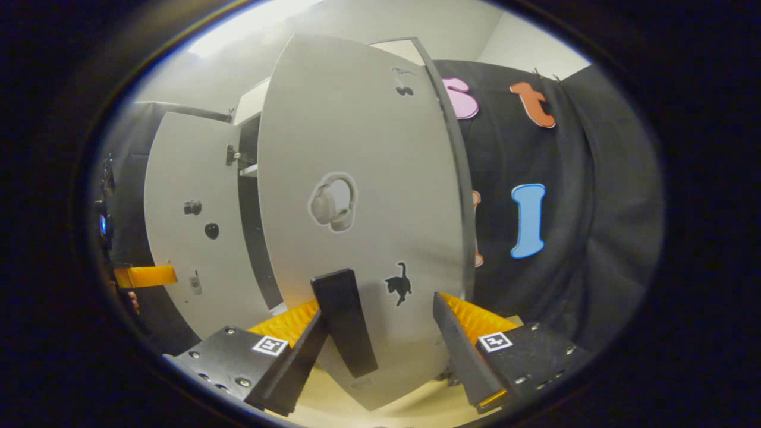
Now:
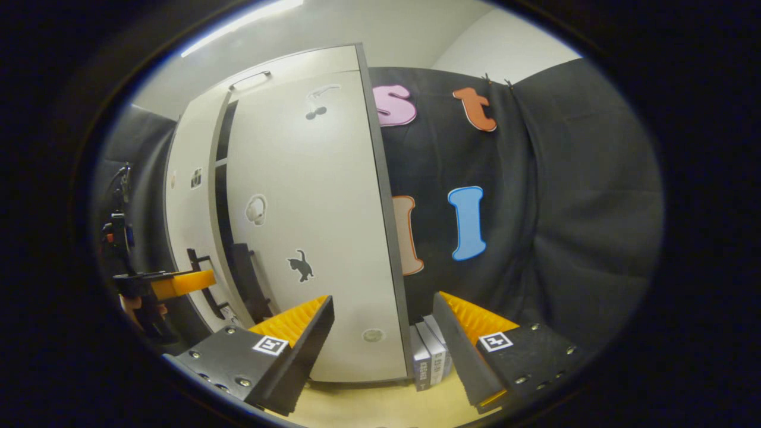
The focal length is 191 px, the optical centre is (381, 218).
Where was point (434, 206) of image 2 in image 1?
[497, 202]
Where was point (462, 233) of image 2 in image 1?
[522, 231]
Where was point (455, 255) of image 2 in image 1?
[513, 253]
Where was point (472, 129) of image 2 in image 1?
[533, 125]
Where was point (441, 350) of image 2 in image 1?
hidden
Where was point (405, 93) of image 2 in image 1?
[464, 86]
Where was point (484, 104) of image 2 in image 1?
[541, 100]
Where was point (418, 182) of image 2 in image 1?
[483, 177]
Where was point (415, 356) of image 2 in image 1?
hidden
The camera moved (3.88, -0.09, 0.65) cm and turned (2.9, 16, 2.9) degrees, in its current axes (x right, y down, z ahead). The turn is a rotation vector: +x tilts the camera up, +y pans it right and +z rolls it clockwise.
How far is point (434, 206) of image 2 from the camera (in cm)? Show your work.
Match in image 1: (497, 202)
Lens distortion: too large to triangulate
Estimated depth ~ 61.9 cm
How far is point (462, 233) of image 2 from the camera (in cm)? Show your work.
Match in image 1: (522, 231)
Lens distortion: too large to triangulate
Estimated depth ~ 63.1 cm
